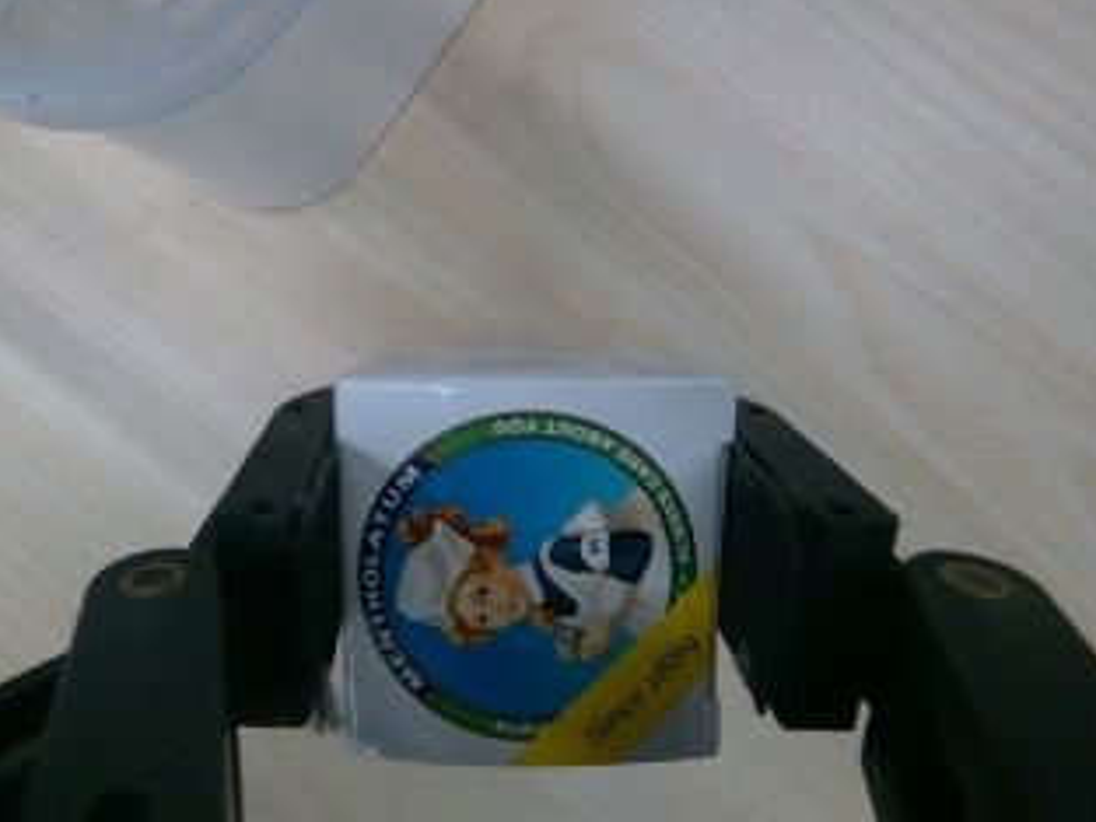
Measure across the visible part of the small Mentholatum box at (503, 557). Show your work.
Real size ~ 4.0 cm
Endpoints: (344, 557), (716, 557)
Apparent size = 716 - 344 = 372 px
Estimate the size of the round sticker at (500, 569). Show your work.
Real size ~ 3.5 cm
Endpoints: (393, 670), (633, 445)
Apparent size = sqrt((633 - 393)**2 + (670 - 445)**2) = 329 px
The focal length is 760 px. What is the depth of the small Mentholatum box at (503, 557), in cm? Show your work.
Distance = focal length * real size / apparent size = 760 * 4.0 / 372 = 8.2 cm
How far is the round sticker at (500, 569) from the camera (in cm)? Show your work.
Distance = focal length * real size / apparent size = 760 * 3.5 / 329 = 8.1 cm
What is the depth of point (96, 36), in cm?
18.6
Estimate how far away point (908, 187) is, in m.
0.18
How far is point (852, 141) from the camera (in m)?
0.18
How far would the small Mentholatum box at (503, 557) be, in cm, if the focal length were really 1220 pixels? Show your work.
Distance = focal length * real size / apparent size = 1220 * 4.0 / 372 = 13.1 cm
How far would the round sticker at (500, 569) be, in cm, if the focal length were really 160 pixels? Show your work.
Distance = focal length * real size / apparent size = 160 * 3.5 / 329 = 1.7 cm
